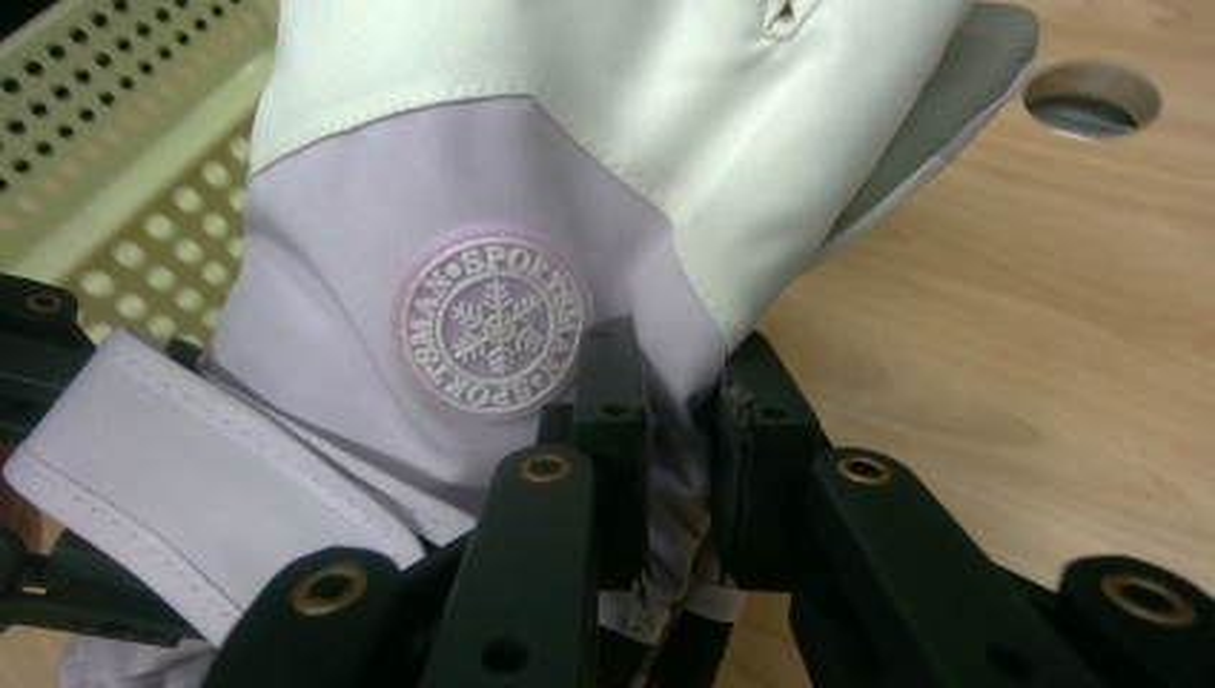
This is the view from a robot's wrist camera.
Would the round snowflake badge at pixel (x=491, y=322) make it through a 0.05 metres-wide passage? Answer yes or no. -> yes
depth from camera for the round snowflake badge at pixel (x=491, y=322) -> Close to 0.090 metres.
